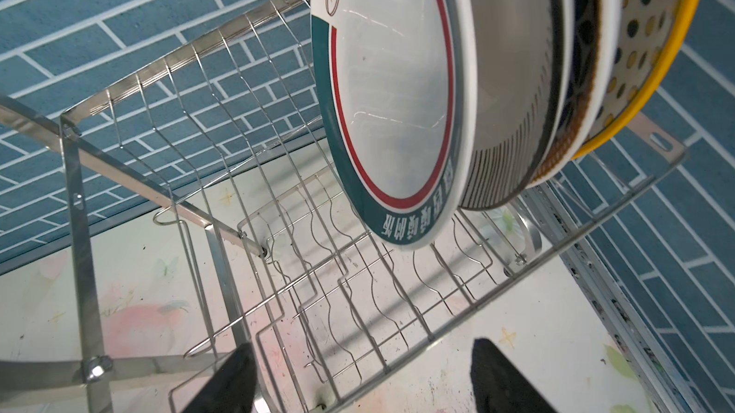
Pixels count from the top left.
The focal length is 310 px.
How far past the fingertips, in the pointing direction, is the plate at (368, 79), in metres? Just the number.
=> 0.150
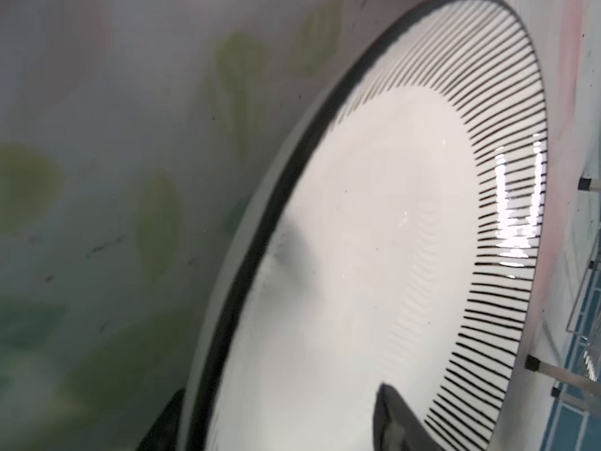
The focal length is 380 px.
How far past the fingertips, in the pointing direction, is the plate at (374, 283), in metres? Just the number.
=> 0.052
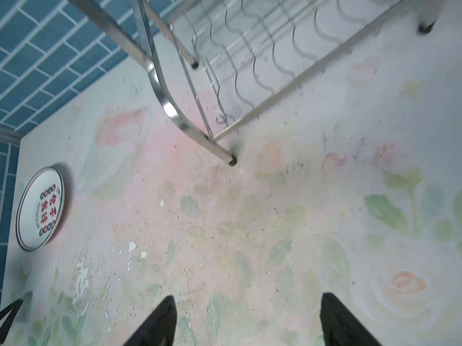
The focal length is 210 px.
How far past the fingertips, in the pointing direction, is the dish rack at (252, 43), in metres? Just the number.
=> 0.390
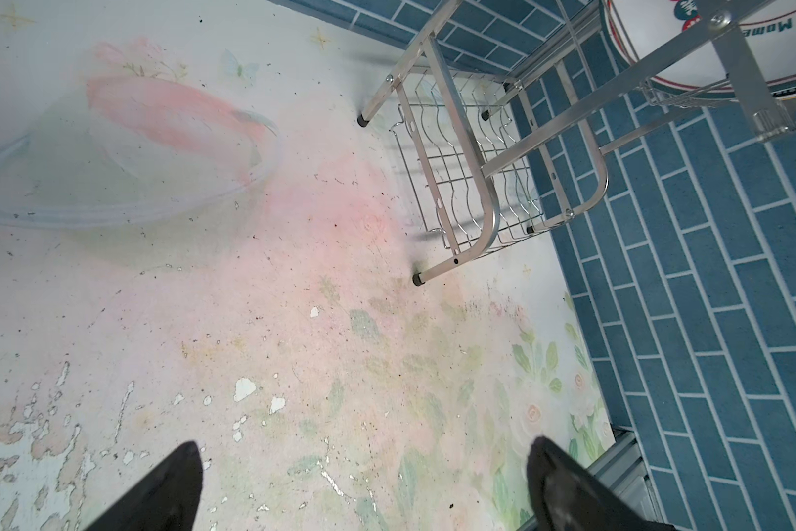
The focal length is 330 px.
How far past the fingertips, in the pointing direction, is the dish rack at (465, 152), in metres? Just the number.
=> 0.283
